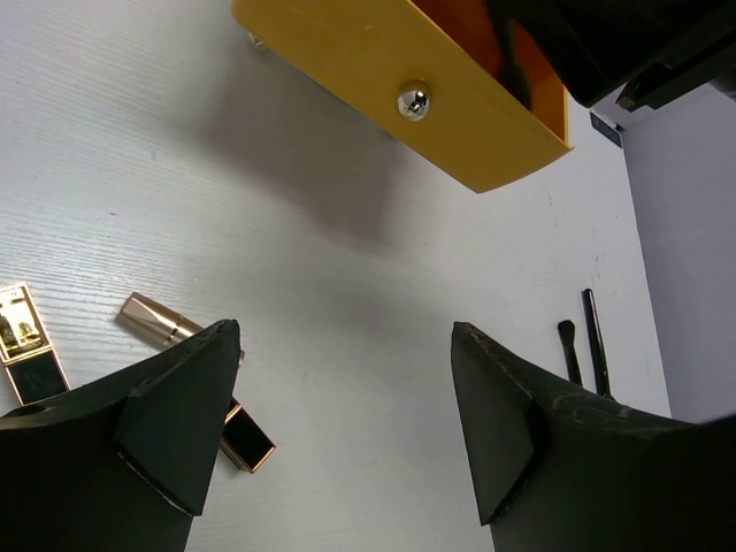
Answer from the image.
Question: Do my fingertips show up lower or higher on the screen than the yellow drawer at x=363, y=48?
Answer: lower

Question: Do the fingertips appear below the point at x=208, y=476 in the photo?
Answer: no

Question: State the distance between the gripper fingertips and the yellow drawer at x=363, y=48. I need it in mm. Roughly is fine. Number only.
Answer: 180

